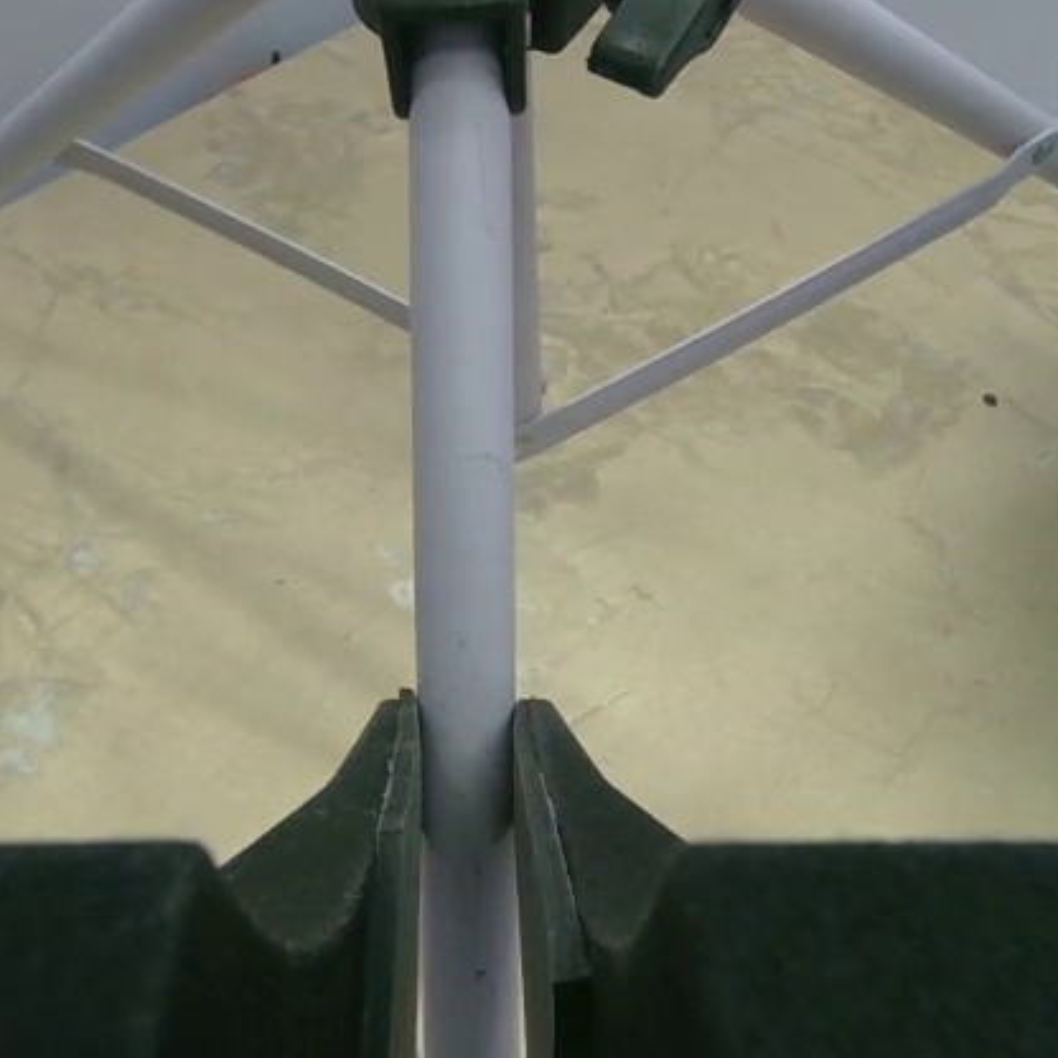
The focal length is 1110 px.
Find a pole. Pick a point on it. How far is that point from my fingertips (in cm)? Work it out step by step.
Where the fingertips would meet: at (467, 733), depth ≈ 14.6 cm
Pole: at (461, 115), depth ≈ 13.6 cm
Forward = object depth - fingertip depth = 13.6 - 14.6 = -1.0 cm
Right of the fingertips ≈ -0.1 cm
Down from the fingertips ≈ -7.9 cm
Straight-line distance = √(forward² + right² + down²) = √((-1.0)² + (-0.1)² + (-7.9)²) = 8.0 cm
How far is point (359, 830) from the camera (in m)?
0.09
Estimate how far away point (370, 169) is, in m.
0.53
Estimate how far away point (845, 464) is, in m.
0.40
